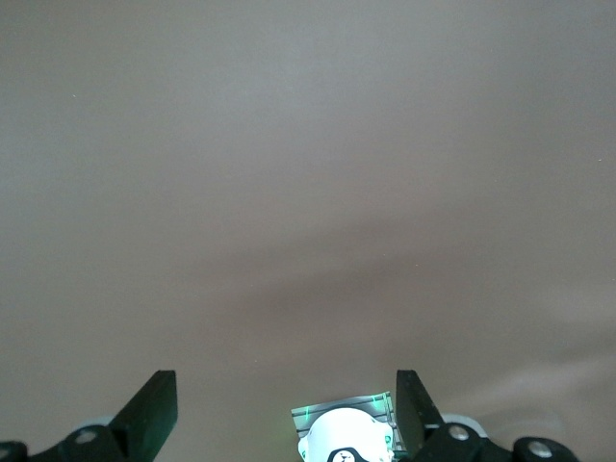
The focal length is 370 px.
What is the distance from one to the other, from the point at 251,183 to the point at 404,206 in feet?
0.842

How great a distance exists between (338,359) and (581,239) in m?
0.478

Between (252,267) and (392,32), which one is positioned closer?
(392,32)

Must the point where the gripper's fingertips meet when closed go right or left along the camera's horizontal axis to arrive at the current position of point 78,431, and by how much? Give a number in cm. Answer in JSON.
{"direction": "left", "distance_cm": 5.4}

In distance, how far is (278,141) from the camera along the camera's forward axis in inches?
23.41

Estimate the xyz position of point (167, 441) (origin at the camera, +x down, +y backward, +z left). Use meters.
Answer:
(0.414, -0.742, 0.287)

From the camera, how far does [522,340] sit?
68.9 cm

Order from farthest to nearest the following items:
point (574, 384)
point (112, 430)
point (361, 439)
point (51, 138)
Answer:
point (574, 384), point (361, 439), point (51, 138), point (112, 430)

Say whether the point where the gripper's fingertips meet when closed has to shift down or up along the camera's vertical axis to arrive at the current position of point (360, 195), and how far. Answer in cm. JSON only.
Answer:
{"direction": "up", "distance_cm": 12.7}

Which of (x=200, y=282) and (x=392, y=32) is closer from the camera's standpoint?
(x=392, y=32)

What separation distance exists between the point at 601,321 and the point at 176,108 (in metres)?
0.831

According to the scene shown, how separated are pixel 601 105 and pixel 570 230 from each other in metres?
0.204

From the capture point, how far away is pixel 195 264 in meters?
0.647

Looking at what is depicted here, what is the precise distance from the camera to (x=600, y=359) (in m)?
0.700

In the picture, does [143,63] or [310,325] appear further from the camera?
[310,325]

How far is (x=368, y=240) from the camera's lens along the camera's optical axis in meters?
0.638

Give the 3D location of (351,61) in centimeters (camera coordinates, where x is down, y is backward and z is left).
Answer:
(-26.5, -56.5, -6.2)

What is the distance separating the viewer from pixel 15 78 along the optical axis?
0.569 meters

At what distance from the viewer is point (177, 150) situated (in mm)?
598

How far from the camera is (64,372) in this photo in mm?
702

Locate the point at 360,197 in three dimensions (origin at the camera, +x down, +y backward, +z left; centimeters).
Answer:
(-6.2, -61.9, -8.2)

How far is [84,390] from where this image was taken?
0.711 meters

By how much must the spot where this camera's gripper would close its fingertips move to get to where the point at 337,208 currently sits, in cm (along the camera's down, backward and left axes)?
(-10.7, -45.9, -5.4)

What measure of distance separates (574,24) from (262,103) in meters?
0.482

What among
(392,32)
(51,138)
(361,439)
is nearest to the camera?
(392,32)

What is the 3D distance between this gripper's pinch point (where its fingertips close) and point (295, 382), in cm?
58.9

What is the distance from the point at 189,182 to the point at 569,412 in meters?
0.841
